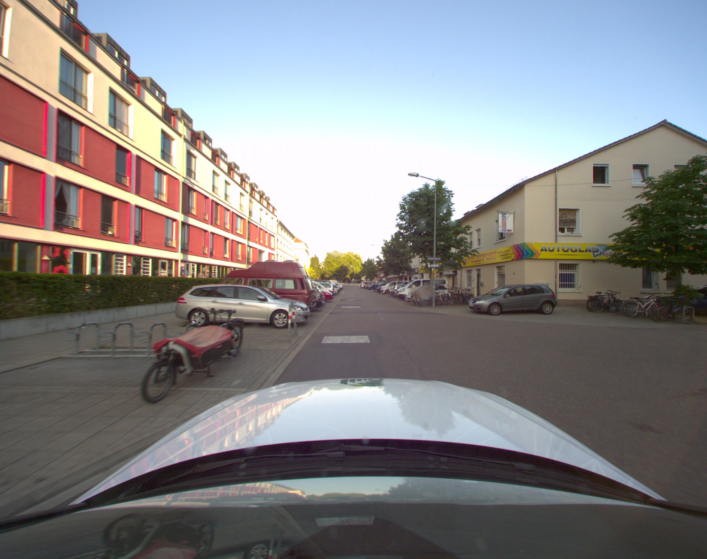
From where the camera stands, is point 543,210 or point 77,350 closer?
point 77,350

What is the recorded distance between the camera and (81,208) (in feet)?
49.5

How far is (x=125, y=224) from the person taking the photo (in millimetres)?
17940

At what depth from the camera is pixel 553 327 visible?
31.8 ft

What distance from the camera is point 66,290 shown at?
8.02 m

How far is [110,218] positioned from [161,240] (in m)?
3.29

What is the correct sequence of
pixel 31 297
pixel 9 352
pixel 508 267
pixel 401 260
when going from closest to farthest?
pixel 9 352, pixel 31 297, pixel 508 267, pixel 401 260

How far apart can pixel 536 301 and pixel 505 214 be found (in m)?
7.33

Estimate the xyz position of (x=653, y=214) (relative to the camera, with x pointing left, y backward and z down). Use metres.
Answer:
(-15.17, -13.59, -3.18)

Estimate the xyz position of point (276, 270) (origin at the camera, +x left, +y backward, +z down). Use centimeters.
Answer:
(367, -1179, -31)

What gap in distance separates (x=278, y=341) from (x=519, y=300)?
11.8 metres

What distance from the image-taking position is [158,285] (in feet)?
38.9

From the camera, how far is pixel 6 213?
467 inches

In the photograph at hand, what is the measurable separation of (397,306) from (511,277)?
810cm

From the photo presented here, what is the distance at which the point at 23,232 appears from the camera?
12386 millimetres

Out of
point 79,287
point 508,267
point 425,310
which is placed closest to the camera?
point 79,287

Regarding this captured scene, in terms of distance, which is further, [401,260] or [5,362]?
[401,260]

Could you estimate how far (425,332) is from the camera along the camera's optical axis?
8542 millimetres

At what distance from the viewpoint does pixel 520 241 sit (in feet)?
57.1

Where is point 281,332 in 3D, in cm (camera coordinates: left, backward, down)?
(239, -826, 169)

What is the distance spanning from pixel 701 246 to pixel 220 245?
36659 millimetres

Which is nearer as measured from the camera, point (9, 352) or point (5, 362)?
point (5, 362)

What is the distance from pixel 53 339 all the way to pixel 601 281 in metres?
25.5
